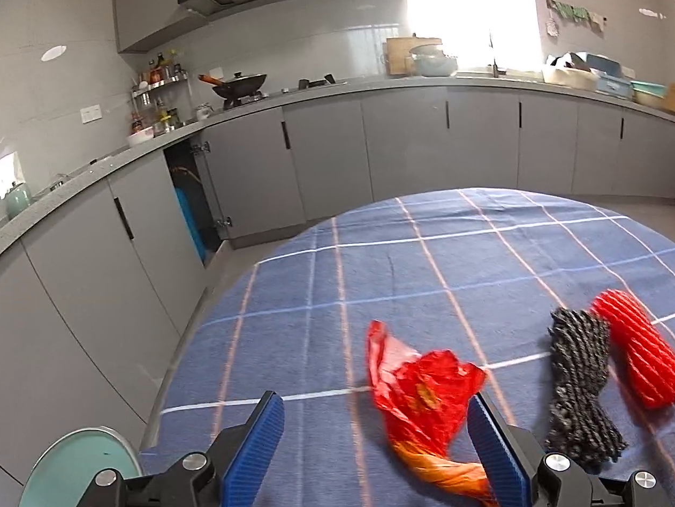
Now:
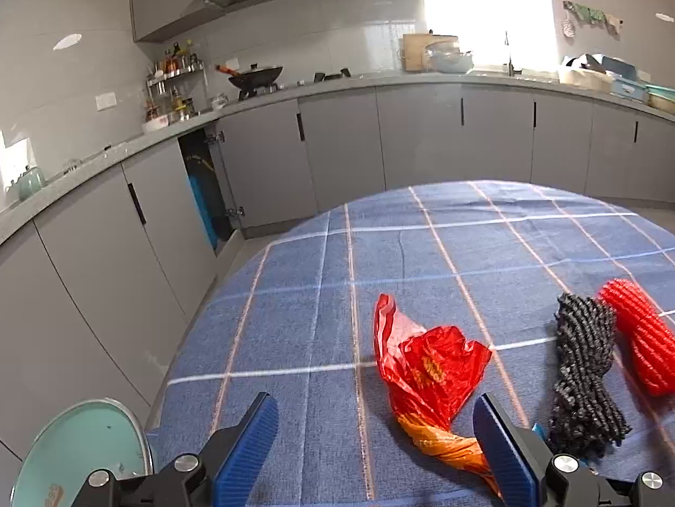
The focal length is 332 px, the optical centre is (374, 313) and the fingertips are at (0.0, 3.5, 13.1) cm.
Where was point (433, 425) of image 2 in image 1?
[430, 453]
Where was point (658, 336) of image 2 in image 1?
[653, 348]
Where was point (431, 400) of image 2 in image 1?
[426, 426]
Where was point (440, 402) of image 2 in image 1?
[436, 428]
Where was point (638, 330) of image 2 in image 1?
[633, 342]
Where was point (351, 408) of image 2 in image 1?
[346, 435]
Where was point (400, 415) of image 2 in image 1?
[396, 443]
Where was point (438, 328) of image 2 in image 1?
[431, 353]
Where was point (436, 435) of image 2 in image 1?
[433, 463]
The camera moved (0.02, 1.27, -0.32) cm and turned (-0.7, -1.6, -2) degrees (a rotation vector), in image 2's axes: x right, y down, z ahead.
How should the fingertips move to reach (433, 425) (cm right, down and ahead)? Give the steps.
Match in image 1: (430, 453)
Lens distortion: too large to triangulate
Depth ~ 15.6 cm
Right of the camera ~ 3.0 cm
Down from the camera ~ 5.5 cm
From the fingertips = (right, down, depth) - fingertips = (3.0, 5.5, 15.6) - (0.0, 3.5, 13.1) = (3.0, 2.0, 2.5) cm
Would the fingertips close on that exact spot? no
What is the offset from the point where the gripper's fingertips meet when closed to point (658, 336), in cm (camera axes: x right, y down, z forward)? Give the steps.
Match in image 1: (653, 348)
Lens distortion: too large to triangulate
Depth ~ 16.2 cm
Right of the camera ~ 19.2 cm
Down from the camera ~ 1.5 cm
From the fingertips = (right, down, depth) - fingertips = (19.2, 1.5, 16.2) - (0.0, 3.5, 13.1) = (19.2, -2.0, 3.1) cm
Would the fingertips close on that exact spot? no
